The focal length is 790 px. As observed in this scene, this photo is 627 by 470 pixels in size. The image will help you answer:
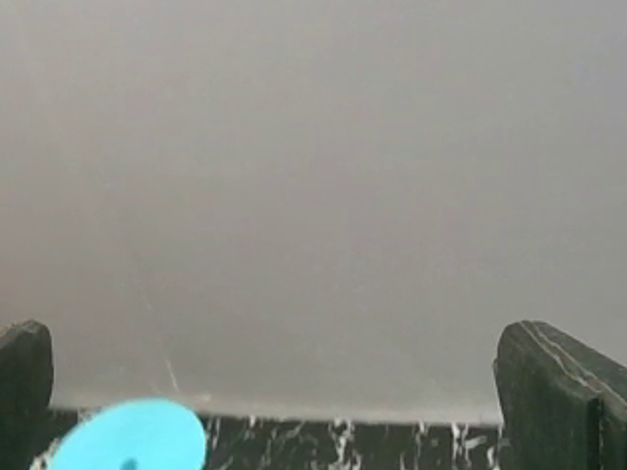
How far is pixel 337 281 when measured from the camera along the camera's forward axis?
780mm

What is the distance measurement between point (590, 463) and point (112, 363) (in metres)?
0.89

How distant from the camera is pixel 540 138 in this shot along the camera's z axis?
0.65m

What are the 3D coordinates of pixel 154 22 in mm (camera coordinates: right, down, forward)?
(-141, -187, 694)

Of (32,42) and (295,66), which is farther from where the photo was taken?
(32,42)

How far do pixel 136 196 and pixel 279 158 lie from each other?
0.17 meters

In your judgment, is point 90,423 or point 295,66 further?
point 295,66

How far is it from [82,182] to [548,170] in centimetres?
46.4

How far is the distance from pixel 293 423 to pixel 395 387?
0.12m

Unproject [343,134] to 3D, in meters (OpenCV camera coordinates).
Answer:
(0.026, -0.089, 0.698)

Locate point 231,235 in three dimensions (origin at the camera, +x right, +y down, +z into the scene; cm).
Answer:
(-8.2, 0.1, 79.2)

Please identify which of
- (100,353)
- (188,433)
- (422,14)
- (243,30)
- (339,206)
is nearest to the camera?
(188,433)

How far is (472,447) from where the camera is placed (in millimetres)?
758

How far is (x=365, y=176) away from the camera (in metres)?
0.71

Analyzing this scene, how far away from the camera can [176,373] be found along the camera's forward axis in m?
0.92

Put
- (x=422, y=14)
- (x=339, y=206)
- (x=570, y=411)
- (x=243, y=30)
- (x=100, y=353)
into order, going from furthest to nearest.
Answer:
(x=100, y=353)
(x=339, y=206)
(x=243, y=30)
(x=422, y=14)
(x=570, y=411)

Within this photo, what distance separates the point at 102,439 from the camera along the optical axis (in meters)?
0.37

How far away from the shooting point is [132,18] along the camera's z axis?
27.51 inches

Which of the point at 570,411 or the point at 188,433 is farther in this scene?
the point at 188,433

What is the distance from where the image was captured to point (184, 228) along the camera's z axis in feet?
2.64

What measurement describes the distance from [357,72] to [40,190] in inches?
14.96

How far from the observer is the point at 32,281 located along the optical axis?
910 mm

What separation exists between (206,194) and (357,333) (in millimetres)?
209
